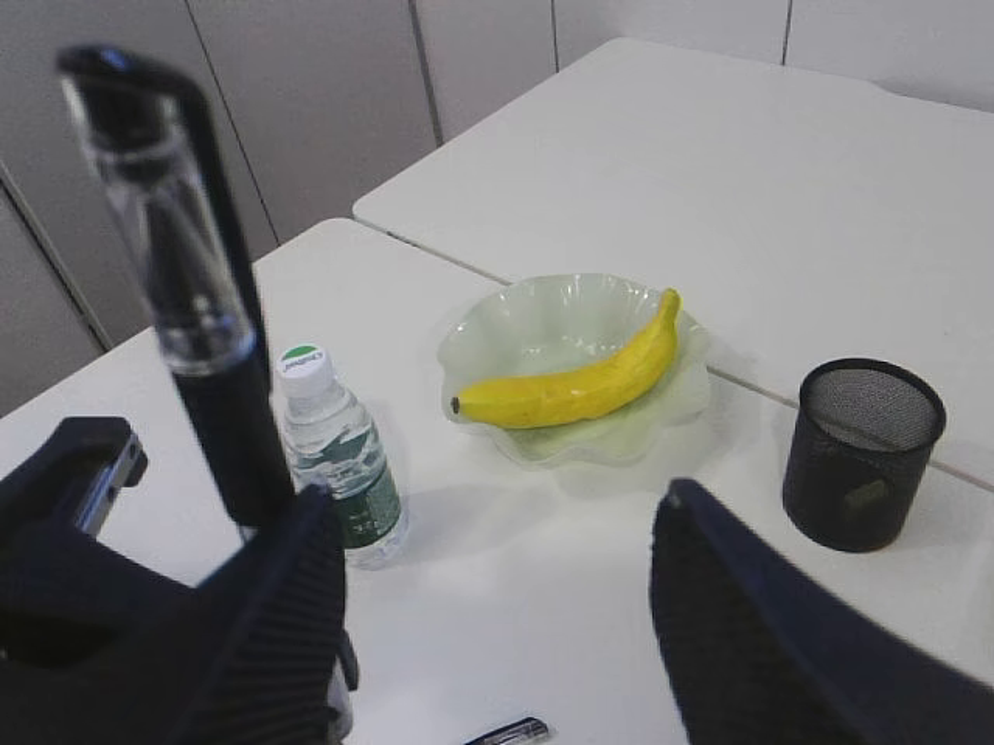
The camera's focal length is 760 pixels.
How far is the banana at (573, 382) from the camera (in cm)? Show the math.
Actual span ≈ 16.8 cm
Opposite edges: (489, 424), (676, 333)
Span in the image = sqrt((676 - 489)^2 + (424 - 333)^2) = 208 px
Depth = focal length * actual span / span in the image = 760 * 16.8 / 208 = 61.4 cm
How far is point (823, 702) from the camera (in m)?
0.064
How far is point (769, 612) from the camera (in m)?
0.080
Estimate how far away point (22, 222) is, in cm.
114.4
